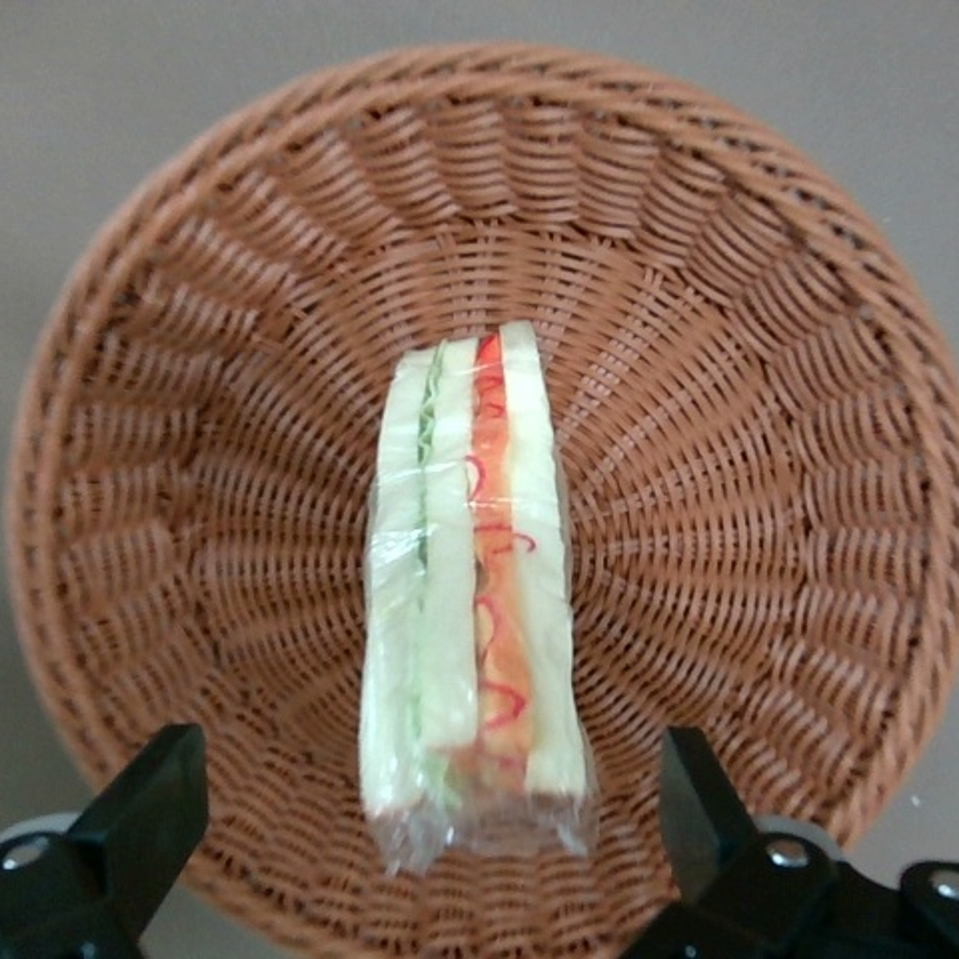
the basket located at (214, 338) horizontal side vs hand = Left
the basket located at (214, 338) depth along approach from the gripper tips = 0.11m
